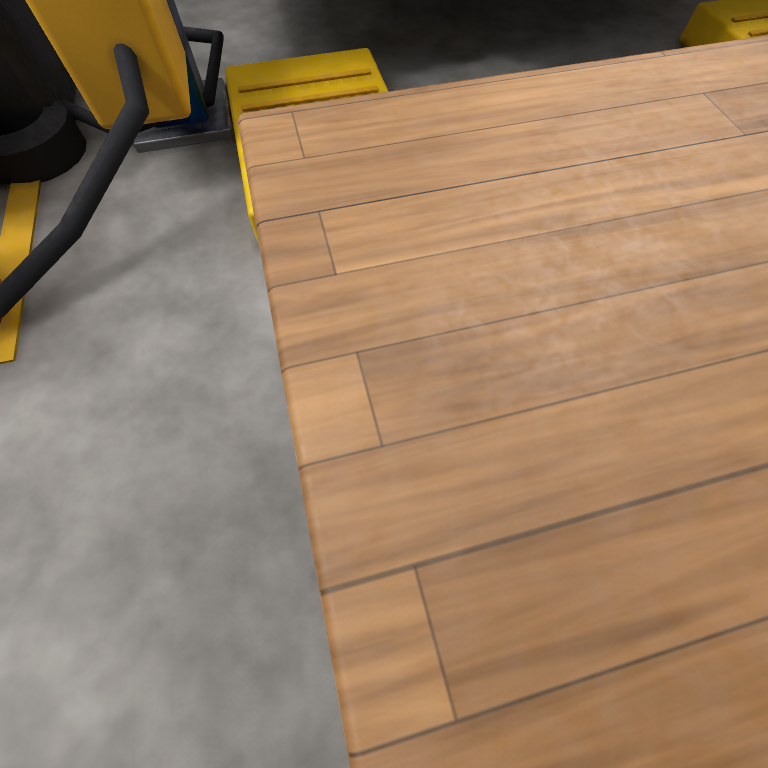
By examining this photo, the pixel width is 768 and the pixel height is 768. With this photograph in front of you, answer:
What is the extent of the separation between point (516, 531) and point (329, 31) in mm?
3015

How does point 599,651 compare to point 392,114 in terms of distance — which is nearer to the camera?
point 599,651

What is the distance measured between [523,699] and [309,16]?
3332 millimetres

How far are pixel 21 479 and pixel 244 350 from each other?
759 millimetres

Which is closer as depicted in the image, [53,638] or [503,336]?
[503,336]

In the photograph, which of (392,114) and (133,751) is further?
(133,751)

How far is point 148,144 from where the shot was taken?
6.388ft

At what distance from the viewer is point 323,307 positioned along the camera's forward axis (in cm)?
57.6

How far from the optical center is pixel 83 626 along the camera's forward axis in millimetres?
1119

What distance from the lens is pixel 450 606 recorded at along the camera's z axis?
415mm

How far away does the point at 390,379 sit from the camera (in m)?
0.527

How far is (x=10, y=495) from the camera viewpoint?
4.167ft

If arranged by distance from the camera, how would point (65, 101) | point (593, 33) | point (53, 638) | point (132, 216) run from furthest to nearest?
point (593, 33), point (65, 101), point (132, 216), point (53, 638)

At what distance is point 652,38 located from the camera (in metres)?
2.449

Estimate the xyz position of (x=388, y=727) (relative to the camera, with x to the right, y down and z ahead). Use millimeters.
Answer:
(4, 300, 373)

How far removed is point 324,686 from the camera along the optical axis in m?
1.062

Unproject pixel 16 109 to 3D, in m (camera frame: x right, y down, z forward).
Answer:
(-1.554, -1.160, 1.806)

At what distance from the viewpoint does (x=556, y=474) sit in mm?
475

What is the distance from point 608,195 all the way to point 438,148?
28.6cm

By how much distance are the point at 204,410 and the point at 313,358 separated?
99.7cm

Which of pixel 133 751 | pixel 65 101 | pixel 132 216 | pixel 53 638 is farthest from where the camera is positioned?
pixel 65 101

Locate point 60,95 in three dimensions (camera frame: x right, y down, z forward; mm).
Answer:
(-1484, -1324, 1960)

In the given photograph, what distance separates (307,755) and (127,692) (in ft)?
1.542
